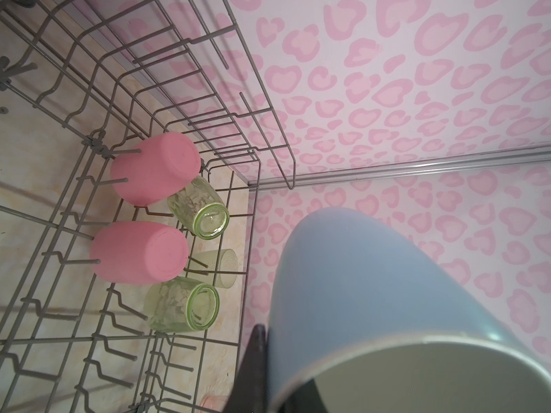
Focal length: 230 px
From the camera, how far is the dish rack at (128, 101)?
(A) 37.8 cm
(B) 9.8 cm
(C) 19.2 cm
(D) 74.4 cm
(A)
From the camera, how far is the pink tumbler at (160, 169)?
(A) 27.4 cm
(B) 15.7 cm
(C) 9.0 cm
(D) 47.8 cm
(A)
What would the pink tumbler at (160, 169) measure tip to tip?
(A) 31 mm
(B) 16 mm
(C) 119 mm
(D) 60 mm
(C)
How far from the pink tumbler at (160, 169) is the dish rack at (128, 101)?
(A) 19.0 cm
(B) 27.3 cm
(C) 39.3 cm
(A)
